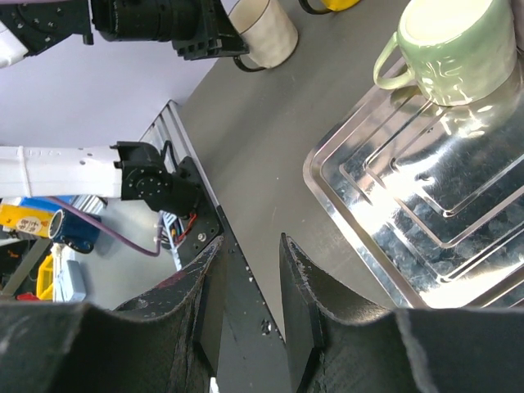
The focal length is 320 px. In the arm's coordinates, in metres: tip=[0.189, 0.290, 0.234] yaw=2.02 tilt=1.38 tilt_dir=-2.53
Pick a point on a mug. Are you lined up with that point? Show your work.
Mug: at (263, 24)
Going straight down, the gripper lands at: (398, 297)
Gap right in the picture ≈ -0.095 m
Gap up in the picture ≈ 0.380 m
Picture right, in the arm's axes = (cos(yaw), sin(yaw)) = (cos(2.02), sin(2.02)) = (-0.434, 0.901)
Picture up, in the arm's axes = (-sin(yaw), cos(yaw)) = (-0.901, -0.434)
Move = gap right * picture right + gap up * picture up = -0.095 * (-0.434, 0.901) + 0.380 * (-0.901, -0.434) = (-0.301, -0.251) m
Goal = tip + move = (0.189, 0.290) + (-0.301, -0.251) = (-0.112, 0.039) m
Distance to move = sqrt((-0.301)^2 + (-0.251)^2) = 0.392 m
Lined up (within 0.02 m)? 0.392 >= 0.02, so no
